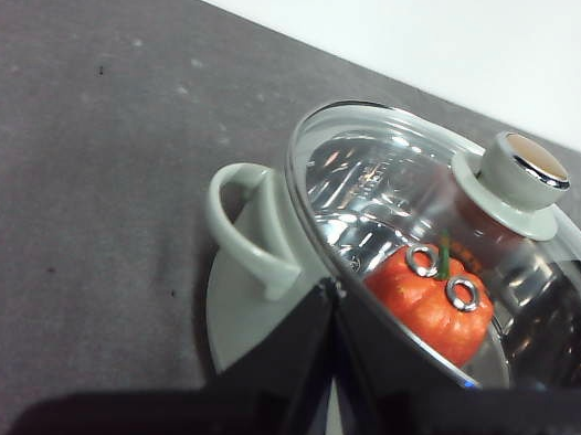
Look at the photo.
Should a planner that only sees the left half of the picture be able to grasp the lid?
no

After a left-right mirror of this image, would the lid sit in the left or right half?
left

